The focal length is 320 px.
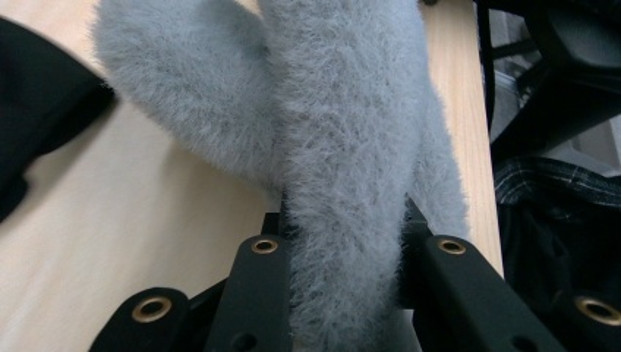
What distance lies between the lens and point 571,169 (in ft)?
1.055

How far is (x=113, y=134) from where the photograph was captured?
0.155 metres

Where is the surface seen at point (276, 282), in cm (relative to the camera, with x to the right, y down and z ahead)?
(-0.7, 2.0, 6.1)

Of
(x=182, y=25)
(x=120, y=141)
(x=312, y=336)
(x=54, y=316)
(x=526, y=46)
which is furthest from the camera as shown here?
(x=526, y=46)

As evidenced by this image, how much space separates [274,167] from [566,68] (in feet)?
0.862

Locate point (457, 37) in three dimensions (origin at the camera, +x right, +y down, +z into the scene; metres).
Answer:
(0.126, -0.119, 0.271)

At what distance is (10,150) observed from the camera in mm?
125

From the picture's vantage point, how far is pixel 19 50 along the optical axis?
0.142m

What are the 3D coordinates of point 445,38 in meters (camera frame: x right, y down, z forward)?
(0.113, -0.115, 0.265)

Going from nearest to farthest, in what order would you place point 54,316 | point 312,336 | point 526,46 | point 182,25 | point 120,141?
point 312,336, point 182,25, point 54,316, point 120,141, point 526,46

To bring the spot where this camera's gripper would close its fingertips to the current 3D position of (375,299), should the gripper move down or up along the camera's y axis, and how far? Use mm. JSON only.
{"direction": "down", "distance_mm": 22}

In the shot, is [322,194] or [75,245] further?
[75,245]

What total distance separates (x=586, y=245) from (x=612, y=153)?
1.449 metres

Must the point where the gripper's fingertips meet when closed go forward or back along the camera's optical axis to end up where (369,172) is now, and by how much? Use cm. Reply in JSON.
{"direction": "back", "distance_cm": 3.5}

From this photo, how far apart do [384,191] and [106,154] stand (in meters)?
0.137

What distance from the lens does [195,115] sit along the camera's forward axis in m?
0.095

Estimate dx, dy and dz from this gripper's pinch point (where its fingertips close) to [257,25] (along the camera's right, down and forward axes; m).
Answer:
(-0.030, -0.065, 0.007)

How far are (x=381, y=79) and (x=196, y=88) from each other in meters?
0.054

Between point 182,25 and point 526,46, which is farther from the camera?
point 526,46

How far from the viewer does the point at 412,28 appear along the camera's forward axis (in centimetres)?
9.2

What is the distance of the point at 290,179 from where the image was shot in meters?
0.081

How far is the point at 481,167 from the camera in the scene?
0.220 meters

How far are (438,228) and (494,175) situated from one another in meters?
0.295

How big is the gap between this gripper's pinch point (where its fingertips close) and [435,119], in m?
0.045

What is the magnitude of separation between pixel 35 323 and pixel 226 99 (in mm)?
114

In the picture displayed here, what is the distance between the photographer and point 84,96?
145mm

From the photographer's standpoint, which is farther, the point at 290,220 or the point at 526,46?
the point at 526,46
